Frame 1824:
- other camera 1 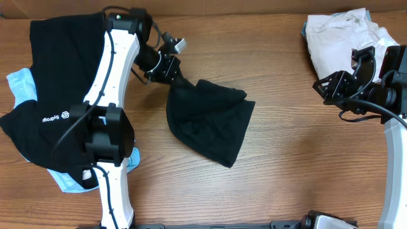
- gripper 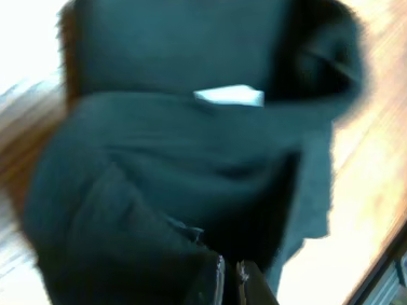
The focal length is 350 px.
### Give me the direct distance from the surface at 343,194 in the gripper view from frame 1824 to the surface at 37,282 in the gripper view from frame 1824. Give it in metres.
about 0.310 m

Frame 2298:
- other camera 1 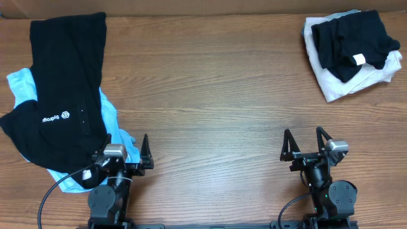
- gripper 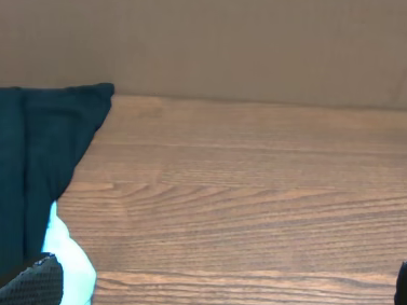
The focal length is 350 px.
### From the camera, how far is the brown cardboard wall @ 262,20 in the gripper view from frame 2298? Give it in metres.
about 0.540 m

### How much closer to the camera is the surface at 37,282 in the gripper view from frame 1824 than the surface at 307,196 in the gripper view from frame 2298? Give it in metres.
0.175 m

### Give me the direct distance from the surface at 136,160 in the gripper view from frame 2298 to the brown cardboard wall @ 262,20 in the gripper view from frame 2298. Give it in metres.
about 0.294 m

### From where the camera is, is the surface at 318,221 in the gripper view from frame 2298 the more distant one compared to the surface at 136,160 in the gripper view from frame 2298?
no

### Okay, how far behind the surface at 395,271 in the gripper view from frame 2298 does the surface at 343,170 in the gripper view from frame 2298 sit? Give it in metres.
about 0.141 m

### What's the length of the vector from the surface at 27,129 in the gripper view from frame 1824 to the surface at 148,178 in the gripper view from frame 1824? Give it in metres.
about 0.072 m

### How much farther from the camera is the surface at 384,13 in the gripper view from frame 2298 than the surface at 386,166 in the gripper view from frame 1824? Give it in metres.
0.099 m

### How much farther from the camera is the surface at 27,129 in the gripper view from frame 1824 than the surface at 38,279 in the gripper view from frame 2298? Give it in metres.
0.113 m

